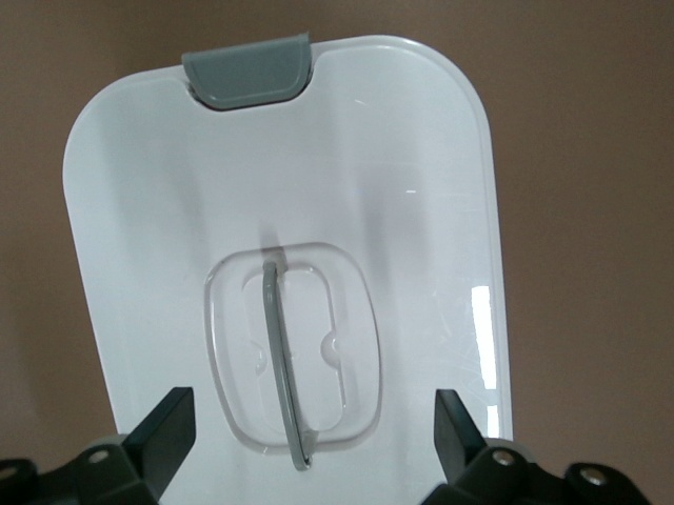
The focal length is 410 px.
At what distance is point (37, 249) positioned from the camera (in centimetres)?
38.1

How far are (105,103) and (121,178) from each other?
39 millimetres

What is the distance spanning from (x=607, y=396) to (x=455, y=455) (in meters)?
0.33

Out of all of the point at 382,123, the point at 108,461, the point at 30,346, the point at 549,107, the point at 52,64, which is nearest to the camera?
the point at 108,461

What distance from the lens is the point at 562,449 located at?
0.38 metres

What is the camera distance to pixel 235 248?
219 millimetres

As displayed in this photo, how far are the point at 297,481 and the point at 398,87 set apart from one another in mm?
231

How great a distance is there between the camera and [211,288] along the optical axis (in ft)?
0.73

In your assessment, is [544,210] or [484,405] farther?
[544,210]

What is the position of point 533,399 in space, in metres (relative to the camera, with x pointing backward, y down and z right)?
(-0.376, 0.132, 0.179)

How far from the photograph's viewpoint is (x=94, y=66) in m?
0.36

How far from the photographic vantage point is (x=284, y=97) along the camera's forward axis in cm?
20.2

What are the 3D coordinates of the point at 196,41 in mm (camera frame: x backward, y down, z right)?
(-350, -187, -124)

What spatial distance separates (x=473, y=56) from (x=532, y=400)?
30.8 centimetres

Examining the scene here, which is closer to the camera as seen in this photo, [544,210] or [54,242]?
[544,210]

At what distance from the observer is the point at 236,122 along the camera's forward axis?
0.21 meters

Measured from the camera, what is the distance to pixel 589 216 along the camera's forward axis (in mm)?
342
